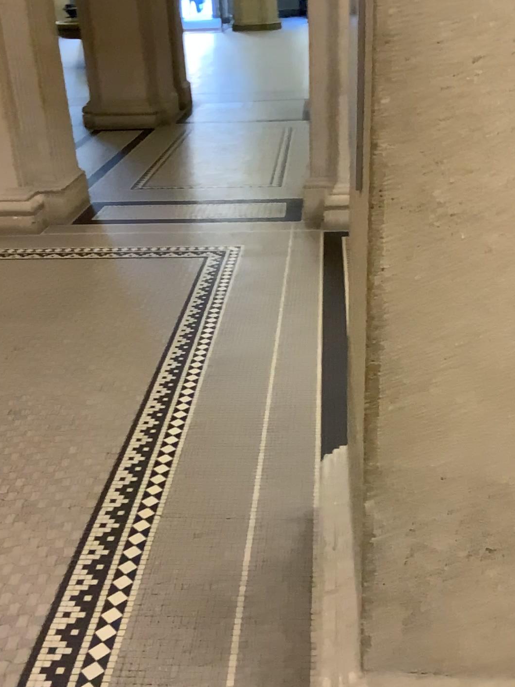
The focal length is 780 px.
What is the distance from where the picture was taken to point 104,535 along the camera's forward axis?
7.76 ft

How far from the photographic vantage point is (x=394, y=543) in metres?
1.36

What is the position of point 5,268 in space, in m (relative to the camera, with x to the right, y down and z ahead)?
(-1.52, -0.45, 4.75)

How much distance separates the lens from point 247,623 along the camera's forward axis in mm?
2005

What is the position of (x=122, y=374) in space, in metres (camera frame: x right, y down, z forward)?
(-0.58, 0.14, 3.37)

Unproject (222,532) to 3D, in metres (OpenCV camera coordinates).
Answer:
(-0.11, 0.58, 2.36)

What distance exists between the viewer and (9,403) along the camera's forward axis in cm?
317

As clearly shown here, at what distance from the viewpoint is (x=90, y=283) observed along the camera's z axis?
4433 millimetres

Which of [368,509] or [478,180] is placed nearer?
[478,180]

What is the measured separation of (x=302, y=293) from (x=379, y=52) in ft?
10.0

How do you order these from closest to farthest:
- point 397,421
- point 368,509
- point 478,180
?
point 478,180, point 397,421, point 368,509

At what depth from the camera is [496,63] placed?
1.02m

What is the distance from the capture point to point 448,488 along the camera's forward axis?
1.30 meters

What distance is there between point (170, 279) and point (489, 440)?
3301 mm

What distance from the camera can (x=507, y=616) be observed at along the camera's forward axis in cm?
141

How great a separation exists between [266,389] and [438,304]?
2.06 metres

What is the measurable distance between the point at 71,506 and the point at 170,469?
359 millimetres

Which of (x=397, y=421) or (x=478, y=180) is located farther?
(x=397, y=421)

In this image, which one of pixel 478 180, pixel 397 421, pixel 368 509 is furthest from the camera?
pixel 368 509

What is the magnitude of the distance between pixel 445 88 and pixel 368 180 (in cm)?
16

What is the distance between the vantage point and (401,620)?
4.72ft

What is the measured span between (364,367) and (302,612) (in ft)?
3.47
